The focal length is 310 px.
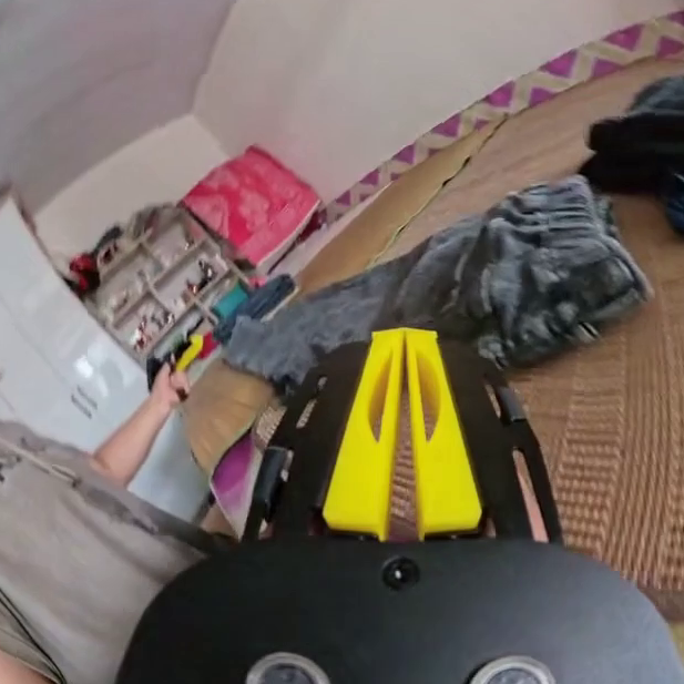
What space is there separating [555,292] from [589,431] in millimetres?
141

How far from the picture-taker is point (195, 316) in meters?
3.262

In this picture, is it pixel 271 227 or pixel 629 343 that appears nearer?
pixel 629 343

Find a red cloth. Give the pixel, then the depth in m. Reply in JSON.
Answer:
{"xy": [252, 201], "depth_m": 3.157}

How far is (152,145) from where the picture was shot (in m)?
3.140

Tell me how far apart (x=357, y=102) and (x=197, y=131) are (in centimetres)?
249.6

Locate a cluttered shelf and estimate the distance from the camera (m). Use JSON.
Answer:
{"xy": [152, 284], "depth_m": 2.954}

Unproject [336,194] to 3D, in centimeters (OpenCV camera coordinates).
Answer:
(-10.6, -158.4, 320.8)

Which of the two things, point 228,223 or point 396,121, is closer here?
point 396,121

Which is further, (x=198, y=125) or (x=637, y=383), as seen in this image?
(x=198, y=125)

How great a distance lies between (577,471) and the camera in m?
0.190

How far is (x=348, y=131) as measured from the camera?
8.292ft

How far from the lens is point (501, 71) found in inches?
55.68

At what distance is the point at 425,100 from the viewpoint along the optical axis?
191.1 centimetres

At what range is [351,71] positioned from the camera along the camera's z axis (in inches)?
80.20

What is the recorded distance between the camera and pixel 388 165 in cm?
255.8

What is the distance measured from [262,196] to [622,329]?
3552 millimetres

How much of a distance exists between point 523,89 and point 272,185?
105.18 inches

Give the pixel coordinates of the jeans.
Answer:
[519,277]

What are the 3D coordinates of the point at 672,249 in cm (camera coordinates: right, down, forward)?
(38.4, -11.0, 22.3)
